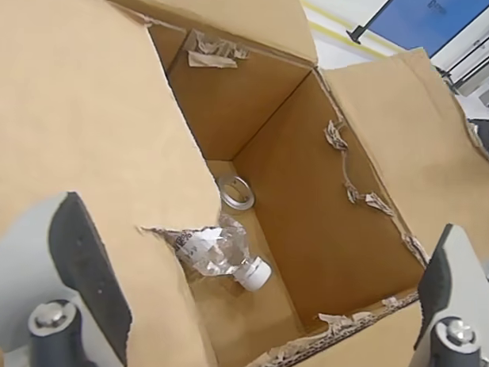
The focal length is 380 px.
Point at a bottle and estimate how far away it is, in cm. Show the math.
Location: (215, 250)
Endpoints: (196, 270), (246, 232)
Size in the image = √((246 - 196)² + (270 - 232)²) = 63 px
Actual size ≈ 6.0 cm
Depth = focal length · actual size / size in the image = 380 · 6.0 / 63 = 36.2 cm
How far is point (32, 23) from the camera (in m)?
0.181
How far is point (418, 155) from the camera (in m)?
0.372
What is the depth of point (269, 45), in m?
0.329
